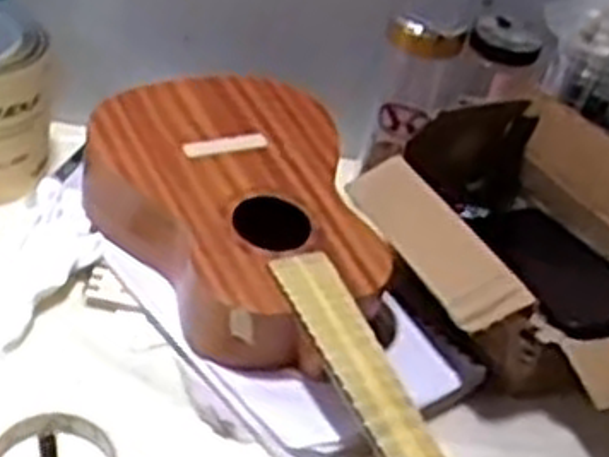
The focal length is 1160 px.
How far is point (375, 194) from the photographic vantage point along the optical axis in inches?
35.71

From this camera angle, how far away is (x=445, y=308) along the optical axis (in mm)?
850

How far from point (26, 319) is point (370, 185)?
0.933 ft

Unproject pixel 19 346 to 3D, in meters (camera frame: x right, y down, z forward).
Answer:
(-0.208, 0.087, 0.837)

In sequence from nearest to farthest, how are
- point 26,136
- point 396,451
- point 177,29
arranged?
point 396,451, point 26,136, point 177,29

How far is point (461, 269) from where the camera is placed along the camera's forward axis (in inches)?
33.11

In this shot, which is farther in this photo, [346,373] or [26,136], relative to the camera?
[26,136]

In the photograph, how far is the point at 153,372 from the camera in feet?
2.721

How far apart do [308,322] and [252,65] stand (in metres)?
0.316

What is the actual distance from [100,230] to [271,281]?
0.174 meters

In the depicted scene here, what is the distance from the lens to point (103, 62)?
1114mm

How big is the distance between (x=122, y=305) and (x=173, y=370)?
0.249 ft

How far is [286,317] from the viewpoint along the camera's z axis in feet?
2.592

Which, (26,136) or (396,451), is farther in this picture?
(26,136)

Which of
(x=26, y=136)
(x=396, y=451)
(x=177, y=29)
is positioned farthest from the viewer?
(x=177, y=29)

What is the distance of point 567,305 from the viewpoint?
2.726 ft

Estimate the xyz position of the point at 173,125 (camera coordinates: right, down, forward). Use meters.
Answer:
(-0.104, -0.082, 0.919)

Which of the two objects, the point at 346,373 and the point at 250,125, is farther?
the point at 250,125

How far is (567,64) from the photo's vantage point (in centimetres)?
91.4

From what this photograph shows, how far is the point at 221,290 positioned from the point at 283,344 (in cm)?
5.6

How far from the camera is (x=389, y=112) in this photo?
0.959 metres

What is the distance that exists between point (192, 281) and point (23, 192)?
0.229 m

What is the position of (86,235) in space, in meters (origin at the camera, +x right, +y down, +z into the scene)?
(-0.174, 0.006, 0.915)
